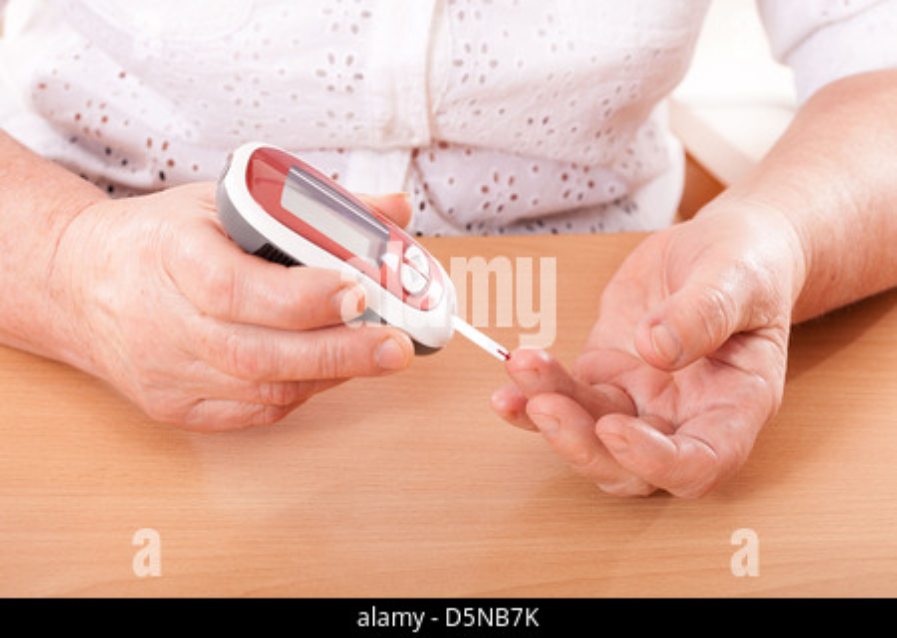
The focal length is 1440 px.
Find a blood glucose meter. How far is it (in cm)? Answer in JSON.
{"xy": [339, 242], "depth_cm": 47.4}
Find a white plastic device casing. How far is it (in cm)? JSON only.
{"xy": [315, 256], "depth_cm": 46.9}
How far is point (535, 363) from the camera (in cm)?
46.1
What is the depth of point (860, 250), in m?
0.56
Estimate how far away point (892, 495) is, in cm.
48.2
